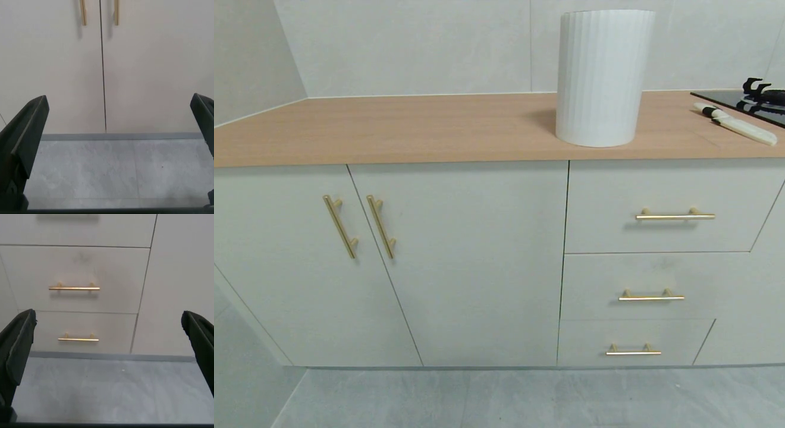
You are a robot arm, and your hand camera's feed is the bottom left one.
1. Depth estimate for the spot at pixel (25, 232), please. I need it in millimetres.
457 mm
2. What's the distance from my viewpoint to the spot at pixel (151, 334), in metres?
0.740 m
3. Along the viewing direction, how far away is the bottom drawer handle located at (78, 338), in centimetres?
74.7 cm
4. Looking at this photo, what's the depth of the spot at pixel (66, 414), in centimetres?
69.0 cm
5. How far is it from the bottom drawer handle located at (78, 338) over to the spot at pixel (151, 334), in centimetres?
28.0 cm
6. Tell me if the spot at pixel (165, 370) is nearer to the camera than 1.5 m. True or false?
True
